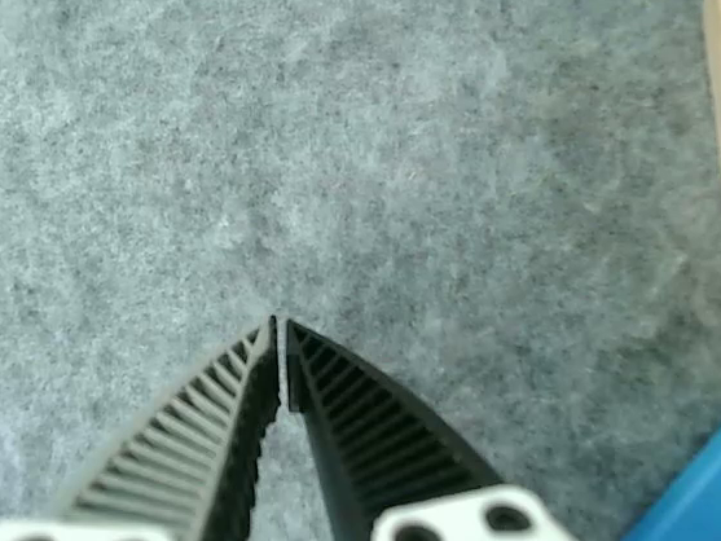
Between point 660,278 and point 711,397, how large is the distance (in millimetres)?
29

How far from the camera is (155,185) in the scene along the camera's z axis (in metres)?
0.16

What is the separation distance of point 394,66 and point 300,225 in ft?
0.16

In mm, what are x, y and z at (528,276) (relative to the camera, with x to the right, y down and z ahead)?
(42, 1, 147)

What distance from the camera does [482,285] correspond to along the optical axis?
5.86 inches

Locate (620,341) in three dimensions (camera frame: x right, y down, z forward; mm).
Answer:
(62, 17, 143)

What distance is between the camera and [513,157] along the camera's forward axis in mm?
149

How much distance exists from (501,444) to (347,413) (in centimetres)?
6.0

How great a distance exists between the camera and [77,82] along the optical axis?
17.0cm

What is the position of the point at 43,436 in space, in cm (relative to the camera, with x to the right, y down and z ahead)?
(-9.1, 4.8, 16.7)

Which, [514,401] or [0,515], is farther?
[0,515]

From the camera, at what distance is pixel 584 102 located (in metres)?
0.15

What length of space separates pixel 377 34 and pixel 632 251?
86 mm

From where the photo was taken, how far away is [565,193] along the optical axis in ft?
0.48

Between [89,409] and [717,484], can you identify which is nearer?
[717,484]

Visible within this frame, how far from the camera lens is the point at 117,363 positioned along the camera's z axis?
0.16 meters

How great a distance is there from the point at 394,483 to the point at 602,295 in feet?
0.27

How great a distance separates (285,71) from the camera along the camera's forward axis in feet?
0.53

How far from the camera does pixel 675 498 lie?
13.3 centimetres

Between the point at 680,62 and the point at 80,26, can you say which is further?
the point at 80,26

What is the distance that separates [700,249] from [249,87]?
122 millimetres
